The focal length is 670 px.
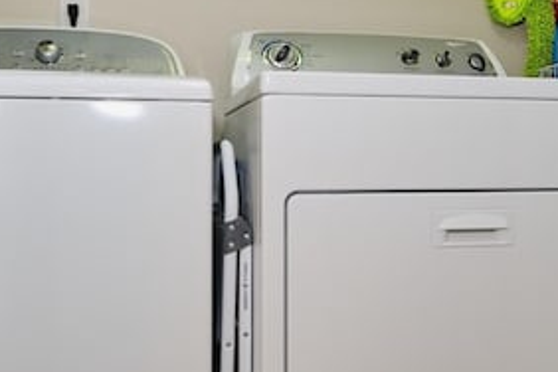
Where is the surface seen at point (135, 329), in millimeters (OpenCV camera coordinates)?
(-233, 232, 1107)

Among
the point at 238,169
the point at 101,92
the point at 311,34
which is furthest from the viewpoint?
the point at 311,34

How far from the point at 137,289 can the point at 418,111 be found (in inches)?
21.6

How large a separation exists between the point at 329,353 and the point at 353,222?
0.71ft

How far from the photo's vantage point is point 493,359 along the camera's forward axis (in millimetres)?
1152

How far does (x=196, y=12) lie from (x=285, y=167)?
832mm

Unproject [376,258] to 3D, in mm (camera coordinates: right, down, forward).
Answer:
(161, 118, 1113)

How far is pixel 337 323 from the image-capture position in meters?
1.11

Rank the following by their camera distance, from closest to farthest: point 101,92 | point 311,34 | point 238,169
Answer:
point 101,92 → point 238,169 → point 311,34

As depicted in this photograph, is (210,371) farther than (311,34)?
No

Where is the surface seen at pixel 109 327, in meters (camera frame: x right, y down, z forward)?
(-0.27, 0.23, 1.10)

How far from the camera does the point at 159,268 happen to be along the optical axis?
3.66 feet

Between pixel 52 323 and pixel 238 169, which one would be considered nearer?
pixel 52 323

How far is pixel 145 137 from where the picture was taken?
1.10 m

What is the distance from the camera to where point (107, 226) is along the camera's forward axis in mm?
1094

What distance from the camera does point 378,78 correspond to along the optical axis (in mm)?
1100

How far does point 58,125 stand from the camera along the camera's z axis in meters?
1.07

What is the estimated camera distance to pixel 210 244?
114 cm

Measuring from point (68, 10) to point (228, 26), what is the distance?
0.41m

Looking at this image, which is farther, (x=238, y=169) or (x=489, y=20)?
(x=489, y=20)

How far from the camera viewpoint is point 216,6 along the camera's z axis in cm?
176

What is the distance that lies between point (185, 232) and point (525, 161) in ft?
1.94

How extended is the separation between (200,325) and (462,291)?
1.45 feet
